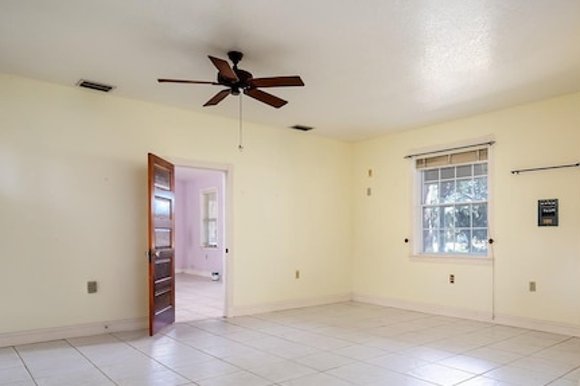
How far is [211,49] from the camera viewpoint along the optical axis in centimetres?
376

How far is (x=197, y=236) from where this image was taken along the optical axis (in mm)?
11106

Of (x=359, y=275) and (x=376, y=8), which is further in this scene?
(x=359, y=275)

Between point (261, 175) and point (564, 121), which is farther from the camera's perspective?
point (261, 175)

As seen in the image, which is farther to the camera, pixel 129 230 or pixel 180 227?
pixel 180 227

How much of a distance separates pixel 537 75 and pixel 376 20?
2.00 meters

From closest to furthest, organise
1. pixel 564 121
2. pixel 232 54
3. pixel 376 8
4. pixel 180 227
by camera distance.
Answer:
1. pixel 376 8
2. pixel 232 54
3. pixel 564 121
4. pixel 180 227

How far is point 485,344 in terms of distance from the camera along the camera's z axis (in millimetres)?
4016

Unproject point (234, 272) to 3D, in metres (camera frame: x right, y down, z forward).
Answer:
(-0.74, 1.10, 5.82)

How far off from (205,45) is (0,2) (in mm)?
1356

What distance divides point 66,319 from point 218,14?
11.6 feet

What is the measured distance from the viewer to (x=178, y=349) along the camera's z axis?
13.6 feet

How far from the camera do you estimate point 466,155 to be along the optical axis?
5563 mm

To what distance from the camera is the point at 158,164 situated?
500 centimetres

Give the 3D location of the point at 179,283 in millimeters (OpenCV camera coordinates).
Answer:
(-2403, 2019, 9497)

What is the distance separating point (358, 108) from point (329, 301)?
316 centimetres

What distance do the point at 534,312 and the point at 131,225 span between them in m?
4.85

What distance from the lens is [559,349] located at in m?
3.80

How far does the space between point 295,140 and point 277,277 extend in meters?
2.09

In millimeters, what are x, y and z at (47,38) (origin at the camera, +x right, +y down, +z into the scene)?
(-1921, -1222, 3708)

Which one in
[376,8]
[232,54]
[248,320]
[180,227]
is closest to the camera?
[376,8]

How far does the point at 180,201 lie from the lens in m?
11.9

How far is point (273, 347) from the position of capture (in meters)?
4.11
